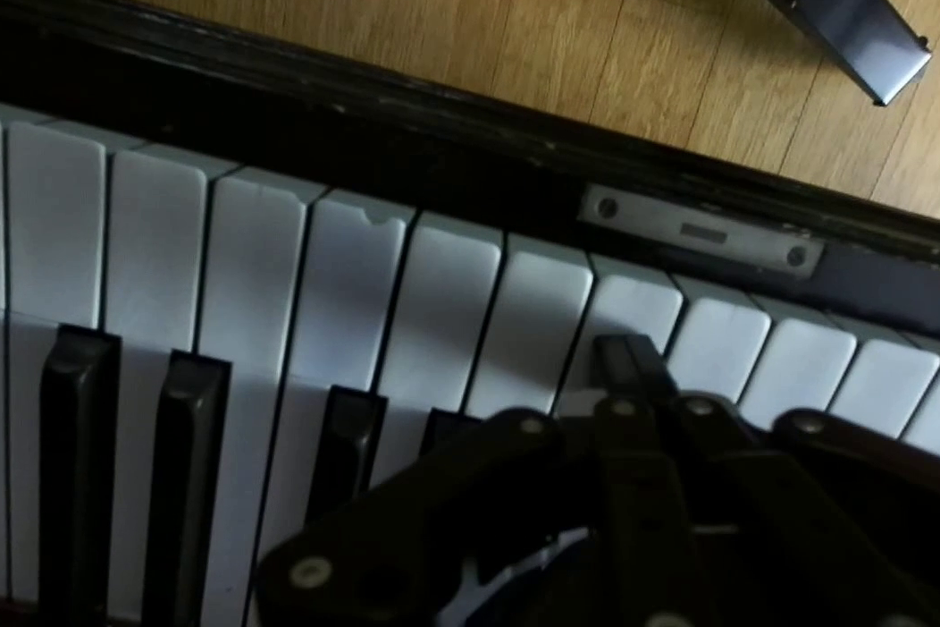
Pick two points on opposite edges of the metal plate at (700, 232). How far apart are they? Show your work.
True size: about 6.8 cm
Edge pixels: (582, 201), (817, 260)
Size in pixels = sqrt((817 - 582)^2 + (260 - 201)^2) = 242 px
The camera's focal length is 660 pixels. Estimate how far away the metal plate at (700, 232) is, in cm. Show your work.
Distance from the camera = focal length * true size / size in pixels = 660 * 6.8 / 242 = 18.5 cm
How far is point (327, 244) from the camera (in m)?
0.159
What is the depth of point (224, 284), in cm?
16.2
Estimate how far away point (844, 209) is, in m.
0.198
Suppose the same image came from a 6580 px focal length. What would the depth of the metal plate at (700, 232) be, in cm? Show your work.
Distance from the camera = focal length * true size / size in pixels = 6580 * 6.8 / 242 = 184.9 cm
